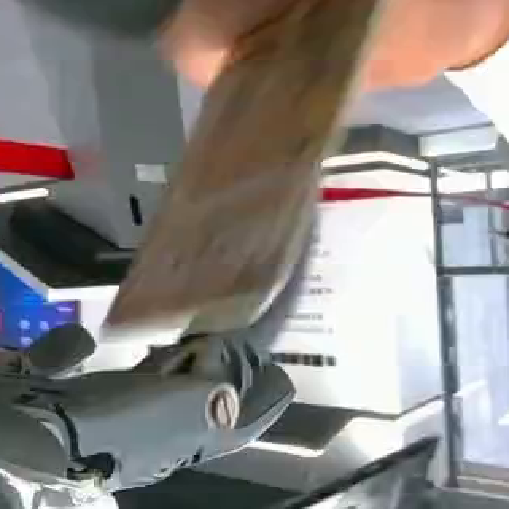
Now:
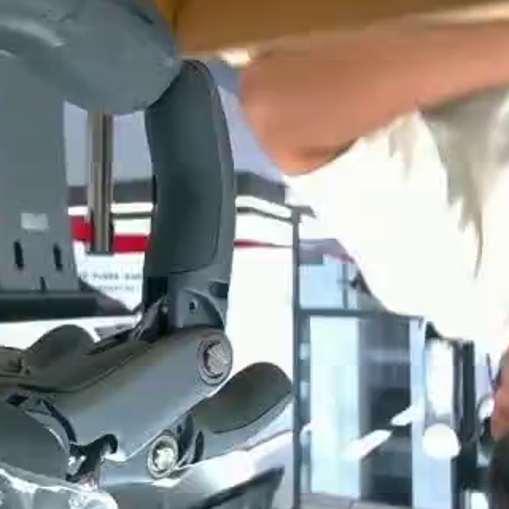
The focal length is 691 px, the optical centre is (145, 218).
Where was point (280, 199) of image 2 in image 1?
[415, 151]
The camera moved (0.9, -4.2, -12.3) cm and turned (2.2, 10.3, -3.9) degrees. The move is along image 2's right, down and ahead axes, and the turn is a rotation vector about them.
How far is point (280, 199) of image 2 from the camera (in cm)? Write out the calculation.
Same point in image 1: (415, 151)
Lens distortion: small
Without the rotation = (415, 151) rotated by (-2.2, -10.3, 3.9) degrees = (282, 194)
Disparity in y = 194 - 199 = -5 px, too small to triangulate
Estimated depth ≈ 603.2 cm
